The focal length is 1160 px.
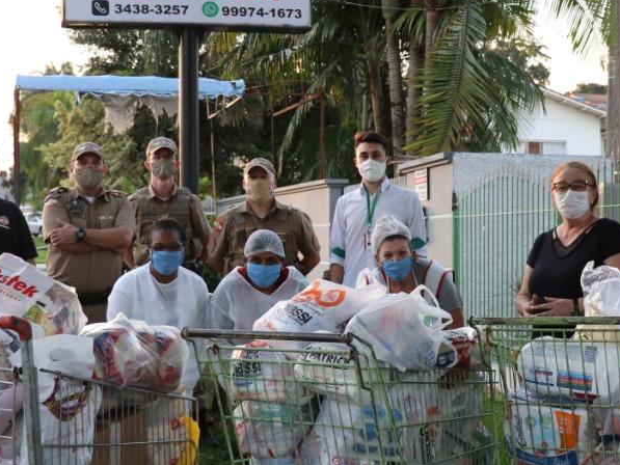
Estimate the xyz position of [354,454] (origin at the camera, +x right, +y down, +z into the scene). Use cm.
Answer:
(14, 71, 367)

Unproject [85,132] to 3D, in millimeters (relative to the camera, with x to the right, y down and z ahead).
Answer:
(-6968, -3101, 36114)

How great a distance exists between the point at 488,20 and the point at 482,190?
31.4 ft

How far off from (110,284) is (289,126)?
21715 mm

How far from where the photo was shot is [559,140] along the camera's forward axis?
52.0m

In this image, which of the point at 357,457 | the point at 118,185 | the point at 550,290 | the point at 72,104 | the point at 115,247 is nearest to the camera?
the point at 357,457

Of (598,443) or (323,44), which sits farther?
(323,44)

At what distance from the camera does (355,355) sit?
353 cm

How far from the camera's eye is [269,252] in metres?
6.36

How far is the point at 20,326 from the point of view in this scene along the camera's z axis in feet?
10.7

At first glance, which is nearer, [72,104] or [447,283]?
[447,283]

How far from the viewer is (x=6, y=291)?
3791mm

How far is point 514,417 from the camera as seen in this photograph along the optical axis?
157 inches

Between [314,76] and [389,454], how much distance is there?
20.7m

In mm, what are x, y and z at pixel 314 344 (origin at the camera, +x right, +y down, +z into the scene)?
(13, 361, 3726)

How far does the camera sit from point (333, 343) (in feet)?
11.9

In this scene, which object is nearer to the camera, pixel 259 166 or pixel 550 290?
pixel 550 290

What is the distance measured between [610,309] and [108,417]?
182cm

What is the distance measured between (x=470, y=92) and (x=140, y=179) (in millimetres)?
14229

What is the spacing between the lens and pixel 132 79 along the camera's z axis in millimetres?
18941

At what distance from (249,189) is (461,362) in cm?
408

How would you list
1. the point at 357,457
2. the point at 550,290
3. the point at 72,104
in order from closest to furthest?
the point at 357,457 < the point at 550,290 < the point at 72,104

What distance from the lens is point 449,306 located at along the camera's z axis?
6028mm
